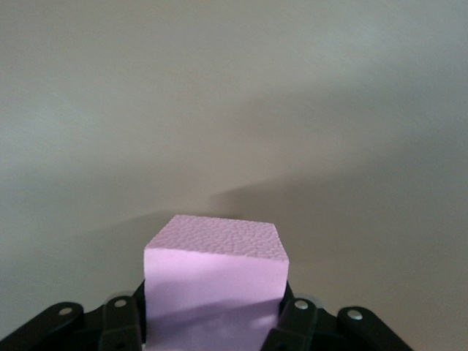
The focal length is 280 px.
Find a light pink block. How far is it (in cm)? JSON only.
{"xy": [216, 270], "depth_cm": 11.0}
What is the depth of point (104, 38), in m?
0.186
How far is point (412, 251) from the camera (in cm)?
23.7
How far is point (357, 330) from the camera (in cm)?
9.7
